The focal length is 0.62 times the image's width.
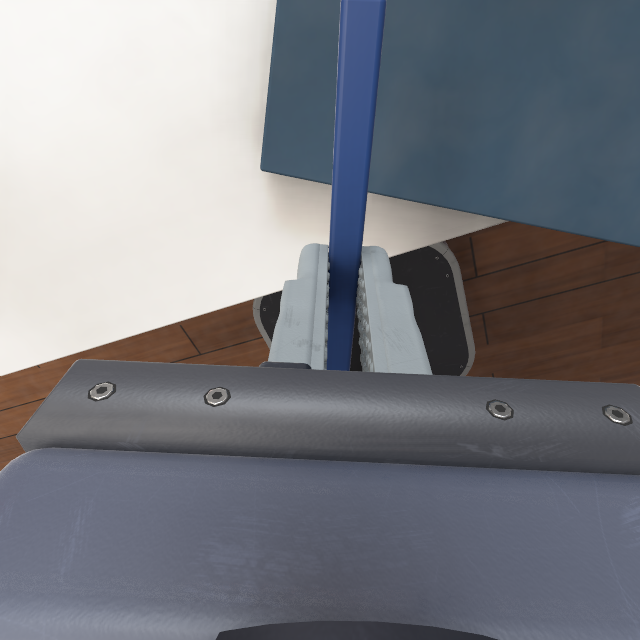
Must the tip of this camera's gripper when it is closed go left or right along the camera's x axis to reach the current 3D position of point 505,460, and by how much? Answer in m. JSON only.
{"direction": "right", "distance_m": 0.020}

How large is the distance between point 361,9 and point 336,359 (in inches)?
4.76

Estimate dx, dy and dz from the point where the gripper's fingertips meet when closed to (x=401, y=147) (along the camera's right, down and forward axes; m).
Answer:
(0.037, -0.076, 0.064)

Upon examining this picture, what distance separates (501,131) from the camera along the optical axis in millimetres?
220

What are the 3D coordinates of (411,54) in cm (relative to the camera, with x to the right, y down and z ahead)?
(4.6, -13.3, 20.1)

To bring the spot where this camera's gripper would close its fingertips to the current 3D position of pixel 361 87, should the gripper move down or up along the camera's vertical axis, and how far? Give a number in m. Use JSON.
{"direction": "up", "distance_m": 0.045}

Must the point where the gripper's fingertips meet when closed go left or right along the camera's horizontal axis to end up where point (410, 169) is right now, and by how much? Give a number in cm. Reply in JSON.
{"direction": "right", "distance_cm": 4.3}

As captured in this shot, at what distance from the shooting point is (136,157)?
26.5 cm

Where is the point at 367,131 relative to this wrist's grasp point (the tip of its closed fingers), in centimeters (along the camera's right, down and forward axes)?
(0.5, -3.6, -4.0)

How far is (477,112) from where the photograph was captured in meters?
0.21

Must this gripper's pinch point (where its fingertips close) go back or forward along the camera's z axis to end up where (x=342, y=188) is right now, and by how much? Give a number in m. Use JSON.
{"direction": "back", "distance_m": 0.030}

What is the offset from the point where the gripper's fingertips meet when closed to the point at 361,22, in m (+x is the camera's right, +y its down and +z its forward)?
(0.002, -0.057, -0.056)

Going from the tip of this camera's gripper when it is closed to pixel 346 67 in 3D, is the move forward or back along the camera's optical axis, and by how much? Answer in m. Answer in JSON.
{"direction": "back", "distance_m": 0.050}

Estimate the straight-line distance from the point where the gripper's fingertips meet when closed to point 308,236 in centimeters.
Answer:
13.8

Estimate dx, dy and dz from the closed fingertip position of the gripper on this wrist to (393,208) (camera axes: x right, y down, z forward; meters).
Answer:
(0.042, -0.056, 0.117)

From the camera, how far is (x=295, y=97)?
214 mm

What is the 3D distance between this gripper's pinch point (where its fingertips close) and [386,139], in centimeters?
10.4

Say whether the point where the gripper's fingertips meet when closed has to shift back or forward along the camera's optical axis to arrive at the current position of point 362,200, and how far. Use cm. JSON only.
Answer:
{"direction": "back", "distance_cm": 2.8}
